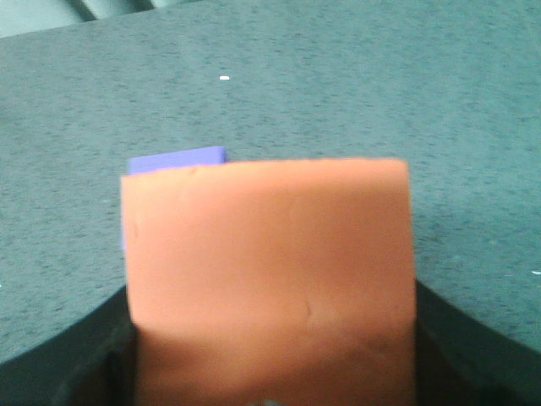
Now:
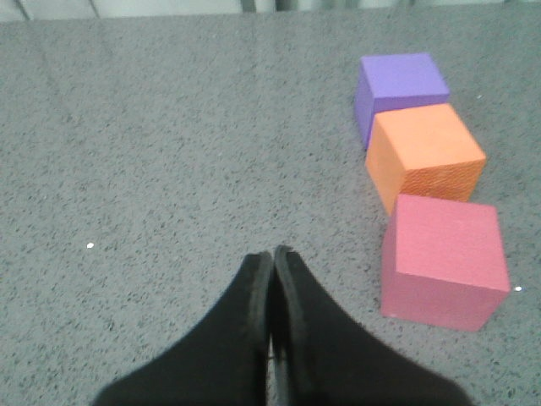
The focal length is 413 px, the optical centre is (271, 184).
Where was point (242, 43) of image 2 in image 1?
[65, 81]
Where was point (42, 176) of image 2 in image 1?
out of view
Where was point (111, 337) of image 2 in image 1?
out of view
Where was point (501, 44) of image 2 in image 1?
[400, 55]
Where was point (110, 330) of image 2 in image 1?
out of view
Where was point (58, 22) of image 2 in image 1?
out of view
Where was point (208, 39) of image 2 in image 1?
[27, 77]
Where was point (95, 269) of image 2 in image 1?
out of view
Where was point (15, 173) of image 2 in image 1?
out of view
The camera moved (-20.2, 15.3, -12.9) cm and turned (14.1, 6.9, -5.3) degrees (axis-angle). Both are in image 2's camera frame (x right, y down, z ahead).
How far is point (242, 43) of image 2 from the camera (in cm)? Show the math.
In image 1: (65, 81)
Lens distortion: small
Without the rotation = (65, 81) rotated by (-14.1, -6.9, 5.3) degrees = (14, 160)
Disparity in x = 14 − 242 = -228 px
Pixels from centre = 14 − 271 = -257 px
Depth = (focal length × move right − pixels from centre × move ahead) / disparity = (413 × (-20.2) − (-257) × (-12.9)) / (-228) = (-8342.6 − 3315.3) / (-228) = -11657.9 / (-228) = 51.1 cm
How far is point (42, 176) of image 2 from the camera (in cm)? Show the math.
In image 1: out of view, so can't triangulate
Depth by eye ≈ 37.5 cm
